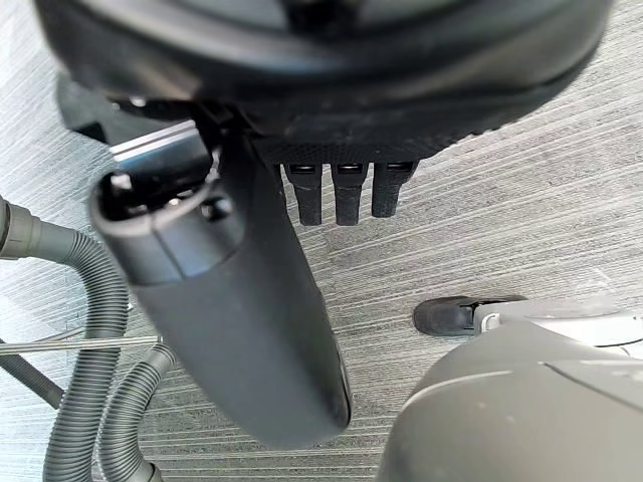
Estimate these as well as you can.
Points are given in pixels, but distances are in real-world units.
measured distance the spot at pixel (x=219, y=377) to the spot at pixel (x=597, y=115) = 696 mm.
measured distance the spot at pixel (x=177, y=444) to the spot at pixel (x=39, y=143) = 1087 mm.
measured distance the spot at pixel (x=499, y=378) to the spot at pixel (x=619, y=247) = 540 mm.
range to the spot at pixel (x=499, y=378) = 119 mm.
